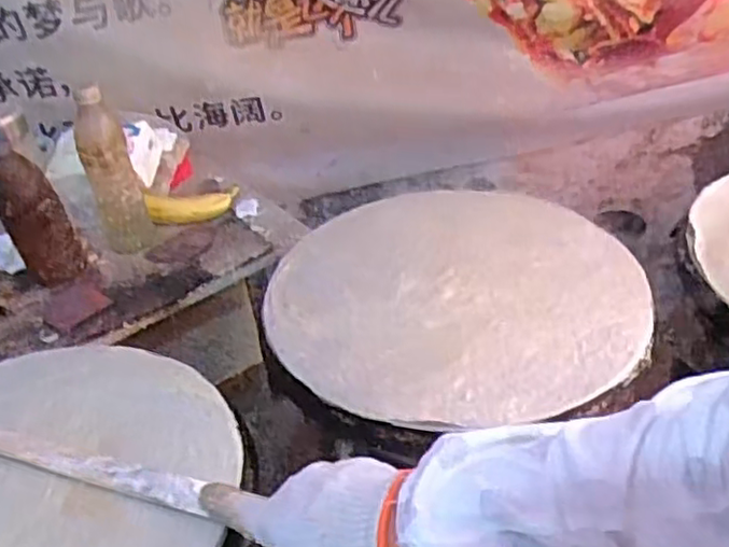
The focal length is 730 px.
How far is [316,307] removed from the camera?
0.752m

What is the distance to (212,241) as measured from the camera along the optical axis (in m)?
1.026

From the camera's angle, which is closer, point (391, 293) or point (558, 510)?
point (558, 510)

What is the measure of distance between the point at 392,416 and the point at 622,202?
1041mm

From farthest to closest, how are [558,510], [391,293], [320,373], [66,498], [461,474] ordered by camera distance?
[391,293] → [320,373] → [66,498] → [461,474] → [558,510]

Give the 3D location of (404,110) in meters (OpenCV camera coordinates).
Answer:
(0.070, -0.288, 1.298)

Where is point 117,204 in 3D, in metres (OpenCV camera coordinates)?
(-0.334, -0.094, 0.995)

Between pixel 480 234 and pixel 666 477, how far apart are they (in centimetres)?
49.7

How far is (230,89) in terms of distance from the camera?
4.087 ft

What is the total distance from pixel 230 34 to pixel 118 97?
0.757ft

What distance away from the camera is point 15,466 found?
0.627 metres

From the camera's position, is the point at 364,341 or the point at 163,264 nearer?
the point at 364,341

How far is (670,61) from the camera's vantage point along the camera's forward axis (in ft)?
4.384

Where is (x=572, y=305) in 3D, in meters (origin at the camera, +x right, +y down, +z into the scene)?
(0.207, 0.032, 0.731)

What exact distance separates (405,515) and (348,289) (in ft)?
1.232

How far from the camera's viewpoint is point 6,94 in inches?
49.06

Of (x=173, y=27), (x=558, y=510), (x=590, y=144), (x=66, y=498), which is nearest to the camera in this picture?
(x=558, y=510)

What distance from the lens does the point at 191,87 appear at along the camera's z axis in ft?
4.060

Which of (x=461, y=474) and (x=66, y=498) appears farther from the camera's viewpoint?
(x=66, y=498)

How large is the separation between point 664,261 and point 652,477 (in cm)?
135.5

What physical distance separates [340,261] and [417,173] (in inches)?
24.38

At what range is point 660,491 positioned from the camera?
0.365m

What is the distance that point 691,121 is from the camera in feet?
4.680
